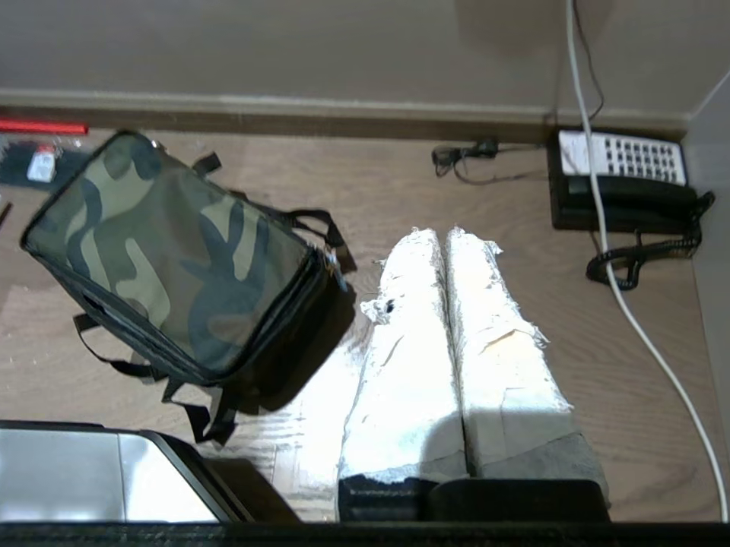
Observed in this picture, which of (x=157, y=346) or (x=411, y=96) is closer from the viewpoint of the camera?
(x=157, y=346)

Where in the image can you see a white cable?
(639, 328)

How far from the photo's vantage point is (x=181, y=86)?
30.64 inches

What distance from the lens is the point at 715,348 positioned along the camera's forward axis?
0.645 meters

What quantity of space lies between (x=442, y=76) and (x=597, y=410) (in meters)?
0.521

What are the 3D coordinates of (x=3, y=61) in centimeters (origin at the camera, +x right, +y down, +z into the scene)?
(-53.5, -31.6, 76.2)

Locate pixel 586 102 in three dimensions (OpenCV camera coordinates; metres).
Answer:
(0.339, -0.262, 0.726)

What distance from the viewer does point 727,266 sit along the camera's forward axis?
63.0 centimetres

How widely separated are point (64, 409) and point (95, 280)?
9.71 inches

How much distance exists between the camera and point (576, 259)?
73.3cm

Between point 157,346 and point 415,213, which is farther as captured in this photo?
point 415,213

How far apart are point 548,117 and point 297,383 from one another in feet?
1.834

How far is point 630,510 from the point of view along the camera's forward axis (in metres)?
0.602

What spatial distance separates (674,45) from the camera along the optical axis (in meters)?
0.616

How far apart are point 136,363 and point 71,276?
184 millimetres

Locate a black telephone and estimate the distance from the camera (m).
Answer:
(623, 183), 0.693 m

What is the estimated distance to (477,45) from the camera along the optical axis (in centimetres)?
65.0

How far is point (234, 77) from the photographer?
74.9 cm

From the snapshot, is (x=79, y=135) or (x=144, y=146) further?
(x=79, y=135)
